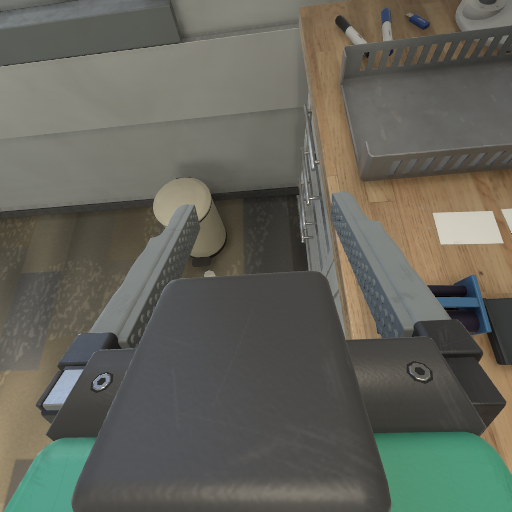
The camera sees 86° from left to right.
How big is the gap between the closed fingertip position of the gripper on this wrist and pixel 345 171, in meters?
0.355

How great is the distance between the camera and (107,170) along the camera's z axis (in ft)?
4.319

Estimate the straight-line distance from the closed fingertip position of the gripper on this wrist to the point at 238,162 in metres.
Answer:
1.205

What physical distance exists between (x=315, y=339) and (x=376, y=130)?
550 mm

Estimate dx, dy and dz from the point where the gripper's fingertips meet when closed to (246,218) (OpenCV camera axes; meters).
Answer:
(-0.057, -0.179, 1.335)

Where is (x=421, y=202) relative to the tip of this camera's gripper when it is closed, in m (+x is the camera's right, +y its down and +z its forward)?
(0.257, -0.057, 0.265)

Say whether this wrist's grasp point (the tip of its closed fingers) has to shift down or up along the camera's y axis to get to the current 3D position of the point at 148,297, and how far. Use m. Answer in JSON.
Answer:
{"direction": "down", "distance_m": 0.042}

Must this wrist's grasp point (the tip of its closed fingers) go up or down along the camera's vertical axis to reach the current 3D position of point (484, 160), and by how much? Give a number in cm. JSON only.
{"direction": "up", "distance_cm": 11.6}

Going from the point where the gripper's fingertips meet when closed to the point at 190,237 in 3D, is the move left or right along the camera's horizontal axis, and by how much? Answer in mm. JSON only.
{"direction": "left", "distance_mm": 40}

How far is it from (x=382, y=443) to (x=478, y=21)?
82.8 centimetres

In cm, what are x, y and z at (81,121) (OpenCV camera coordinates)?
(-65.9, -50.8, 103.1)

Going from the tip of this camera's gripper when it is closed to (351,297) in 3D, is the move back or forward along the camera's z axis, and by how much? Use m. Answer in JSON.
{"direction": "forward", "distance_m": 0.220}

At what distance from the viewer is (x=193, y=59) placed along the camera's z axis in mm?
838

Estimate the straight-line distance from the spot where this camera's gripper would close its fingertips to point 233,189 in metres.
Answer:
1.368

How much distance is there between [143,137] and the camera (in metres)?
1.138

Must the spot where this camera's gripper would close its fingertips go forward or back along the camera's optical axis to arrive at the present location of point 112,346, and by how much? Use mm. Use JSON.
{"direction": "back", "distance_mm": 86}

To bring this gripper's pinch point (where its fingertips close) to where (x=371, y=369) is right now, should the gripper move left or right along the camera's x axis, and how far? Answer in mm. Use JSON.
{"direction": "right", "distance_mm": 19}

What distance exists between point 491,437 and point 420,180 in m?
0.357

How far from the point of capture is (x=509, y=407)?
32.0 cm

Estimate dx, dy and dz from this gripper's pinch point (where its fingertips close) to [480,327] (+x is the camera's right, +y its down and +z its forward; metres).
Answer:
(0.263, 0.113, 0.159)
